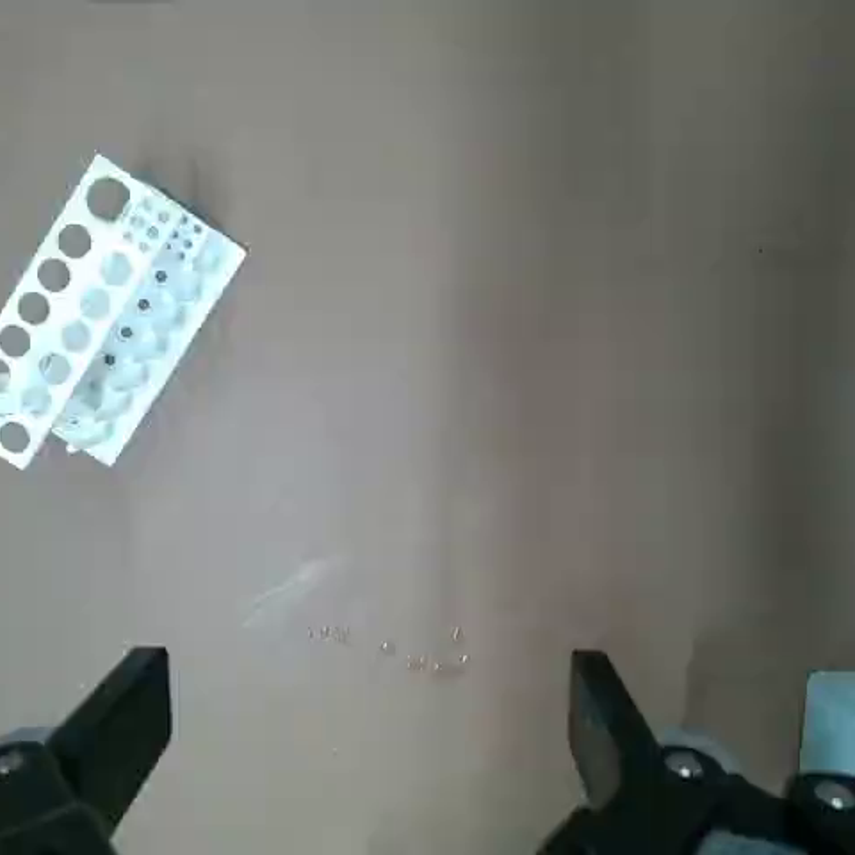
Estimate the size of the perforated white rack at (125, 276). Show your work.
True size ≈ 22.0 cm
Edges: (9, 462), (173, 201)
Size in pixels = √((173 − 9)² + (462 − 201)²) = 308 px
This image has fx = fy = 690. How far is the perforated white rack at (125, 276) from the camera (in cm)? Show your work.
Depth = focal length × true size / size in pixels = 690 × 22.0 / 308 = 49.3 cm
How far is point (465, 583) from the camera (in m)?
0.624
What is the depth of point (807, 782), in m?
0.093
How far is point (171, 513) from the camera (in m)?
0.609
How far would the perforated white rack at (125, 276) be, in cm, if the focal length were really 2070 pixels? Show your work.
Depth = focal length × true size / size in pixels = 2070 × 22.0 / 308 = 147.9 cm
